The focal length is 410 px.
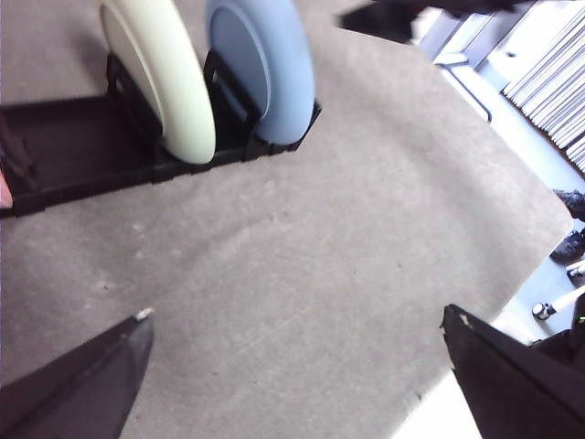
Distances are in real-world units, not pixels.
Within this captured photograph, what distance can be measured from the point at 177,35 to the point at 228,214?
202 millimetres

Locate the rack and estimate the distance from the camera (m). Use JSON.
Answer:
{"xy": [73, 146], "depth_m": 0.418}

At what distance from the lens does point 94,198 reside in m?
0.404

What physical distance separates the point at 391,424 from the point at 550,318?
1.815 m

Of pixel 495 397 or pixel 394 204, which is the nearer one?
pixel 495 397

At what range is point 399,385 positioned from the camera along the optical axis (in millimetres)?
434

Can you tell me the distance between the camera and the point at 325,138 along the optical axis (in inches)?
24.59

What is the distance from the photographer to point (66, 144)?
41.7cm

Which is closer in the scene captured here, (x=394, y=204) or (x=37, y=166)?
(x=37, y=166)

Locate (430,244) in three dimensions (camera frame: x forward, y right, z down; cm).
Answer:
(59.3, 18.7, 3.5)

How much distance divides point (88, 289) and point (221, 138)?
24.0 centimetres

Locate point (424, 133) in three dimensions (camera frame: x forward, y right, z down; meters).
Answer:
(0.766, 0.230, -0.160)

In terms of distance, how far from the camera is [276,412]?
36.4 centimetres

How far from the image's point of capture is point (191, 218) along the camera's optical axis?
1.440ft

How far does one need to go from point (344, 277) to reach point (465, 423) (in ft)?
0.658

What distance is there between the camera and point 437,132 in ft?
2.592

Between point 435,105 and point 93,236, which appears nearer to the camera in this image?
point 93,236

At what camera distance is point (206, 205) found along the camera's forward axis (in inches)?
17.97
